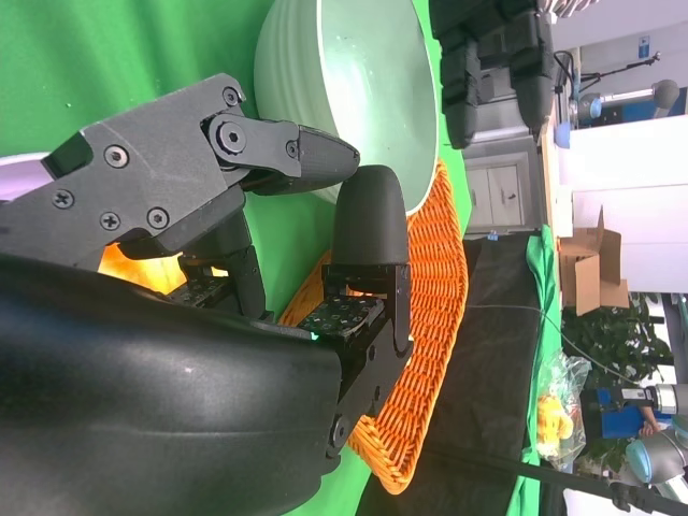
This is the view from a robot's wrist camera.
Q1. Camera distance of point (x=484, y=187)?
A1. Approximately 2.452m.

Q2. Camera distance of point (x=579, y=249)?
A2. Approximately 2.386m.

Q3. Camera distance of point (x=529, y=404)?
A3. Approximately 0.928m.

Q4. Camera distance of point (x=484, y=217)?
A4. Approximately 2.534m.

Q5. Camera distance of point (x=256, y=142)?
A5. Approximately 0.113m.

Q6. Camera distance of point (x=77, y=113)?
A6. Approximately 0.206m.

